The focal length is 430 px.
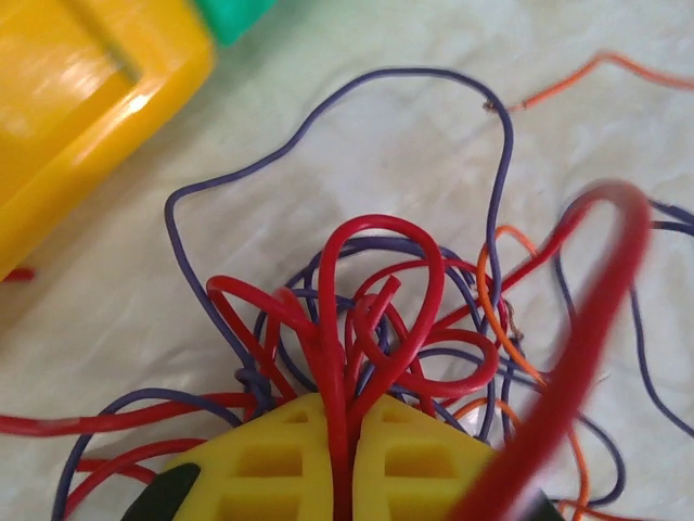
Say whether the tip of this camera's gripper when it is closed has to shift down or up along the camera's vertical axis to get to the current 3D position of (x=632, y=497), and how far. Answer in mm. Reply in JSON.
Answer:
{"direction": "down", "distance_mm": 35}

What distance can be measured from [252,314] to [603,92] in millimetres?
126

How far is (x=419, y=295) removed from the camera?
0.376 ft

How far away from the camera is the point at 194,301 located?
10.3cm

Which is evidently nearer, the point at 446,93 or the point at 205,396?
the point at 205,396

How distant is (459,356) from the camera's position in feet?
0.379

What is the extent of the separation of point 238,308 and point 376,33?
84mm

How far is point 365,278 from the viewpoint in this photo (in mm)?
112

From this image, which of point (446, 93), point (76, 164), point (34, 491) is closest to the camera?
point (76, 164)

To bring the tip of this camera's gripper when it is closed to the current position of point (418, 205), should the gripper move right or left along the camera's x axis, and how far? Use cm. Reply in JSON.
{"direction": "right", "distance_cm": 2.0}

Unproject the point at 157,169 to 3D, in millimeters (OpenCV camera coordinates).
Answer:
(-44, -23, 103)

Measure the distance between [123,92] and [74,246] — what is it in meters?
0.045

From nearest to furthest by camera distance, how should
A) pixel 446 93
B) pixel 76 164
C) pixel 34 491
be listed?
pixel 76 164
pixel 34 491
pixel 446 93

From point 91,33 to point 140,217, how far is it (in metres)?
0.045

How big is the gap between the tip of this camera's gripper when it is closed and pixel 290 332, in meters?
0.025

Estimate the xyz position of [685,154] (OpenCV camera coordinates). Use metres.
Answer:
(0.113, -0.036, 0.137)

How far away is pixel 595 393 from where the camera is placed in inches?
4.90

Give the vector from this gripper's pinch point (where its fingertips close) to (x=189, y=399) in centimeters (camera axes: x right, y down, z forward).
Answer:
(-3.5, -0.4, 0.1)

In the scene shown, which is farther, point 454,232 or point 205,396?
point 454,232

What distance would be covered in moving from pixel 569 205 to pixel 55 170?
12.9 centimetres

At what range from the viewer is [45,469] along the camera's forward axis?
0.307 feet

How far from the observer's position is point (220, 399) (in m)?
0.097

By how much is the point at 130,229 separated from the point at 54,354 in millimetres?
33

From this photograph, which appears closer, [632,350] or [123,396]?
[123,396]

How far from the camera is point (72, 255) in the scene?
97 millimetres

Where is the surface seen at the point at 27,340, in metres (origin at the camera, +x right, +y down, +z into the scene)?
(-0.070, 0.017, 0.094)

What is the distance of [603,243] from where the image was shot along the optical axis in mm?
128
